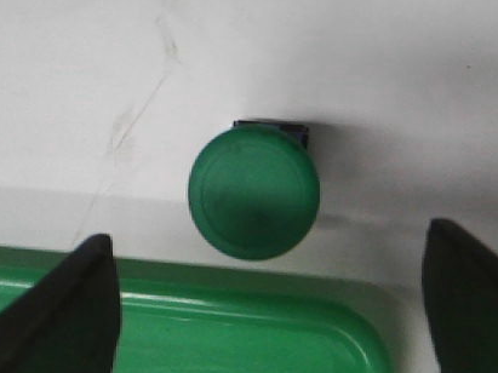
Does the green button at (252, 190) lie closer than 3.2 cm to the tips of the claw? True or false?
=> false
